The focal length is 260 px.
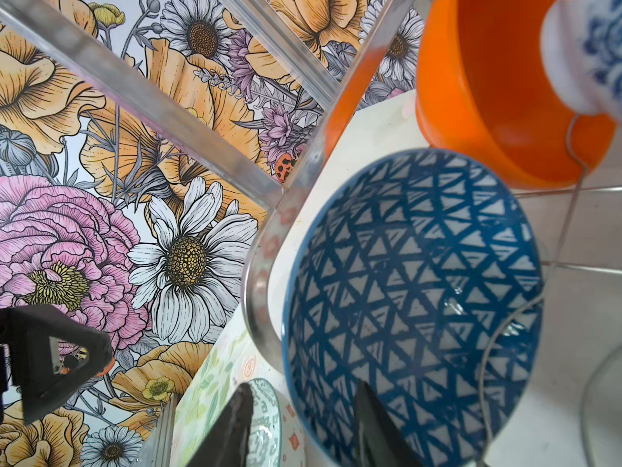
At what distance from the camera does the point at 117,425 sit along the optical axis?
551 millimetres

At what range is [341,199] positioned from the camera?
0.288 ft

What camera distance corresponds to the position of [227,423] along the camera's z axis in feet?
0.22

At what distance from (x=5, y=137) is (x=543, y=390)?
70.2 centimetres

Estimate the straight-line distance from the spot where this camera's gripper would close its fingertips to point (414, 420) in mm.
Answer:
59

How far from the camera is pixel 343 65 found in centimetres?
51.4

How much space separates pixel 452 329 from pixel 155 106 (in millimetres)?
166

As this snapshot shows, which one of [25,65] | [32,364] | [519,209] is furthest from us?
[25,65]

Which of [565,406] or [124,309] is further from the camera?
[124,309]

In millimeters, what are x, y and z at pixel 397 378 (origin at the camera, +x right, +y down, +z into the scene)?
(41, 65, 124)

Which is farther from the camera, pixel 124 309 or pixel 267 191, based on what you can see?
pixel 124 309

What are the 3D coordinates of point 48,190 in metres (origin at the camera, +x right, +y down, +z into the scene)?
(-0.454, -0.069, 0.438)

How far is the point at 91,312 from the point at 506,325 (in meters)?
0.65

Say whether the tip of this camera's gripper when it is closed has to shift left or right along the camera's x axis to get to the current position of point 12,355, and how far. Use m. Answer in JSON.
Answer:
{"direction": "left", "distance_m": 0.183}

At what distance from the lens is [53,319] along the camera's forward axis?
0.490 feet

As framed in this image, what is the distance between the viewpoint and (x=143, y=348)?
543mm

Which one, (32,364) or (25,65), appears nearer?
(32,364)

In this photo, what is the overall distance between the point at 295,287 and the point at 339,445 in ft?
0.17

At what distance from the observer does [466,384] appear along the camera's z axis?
0.392 ft

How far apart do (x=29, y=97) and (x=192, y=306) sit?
43.0 cm

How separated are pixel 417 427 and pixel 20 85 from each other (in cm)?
65.1

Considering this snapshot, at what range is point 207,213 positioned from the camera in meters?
0.54

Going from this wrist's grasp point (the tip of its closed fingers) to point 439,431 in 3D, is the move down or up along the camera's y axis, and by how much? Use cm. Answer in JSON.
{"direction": "down", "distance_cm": 2.4}

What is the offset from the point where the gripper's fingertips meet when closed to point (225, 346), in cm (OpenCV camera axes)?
(-16.1, 14.9, 39.7)

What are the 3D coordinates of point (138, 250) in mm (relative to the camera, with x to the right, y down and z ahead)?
(-345, 32, 506)

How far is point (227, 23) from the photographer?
49.9cm

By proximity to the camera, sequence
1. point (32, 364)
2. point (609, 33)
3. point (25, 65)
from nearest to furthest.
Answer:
point (609, 33) → point (32, 364) → point (25, 65)
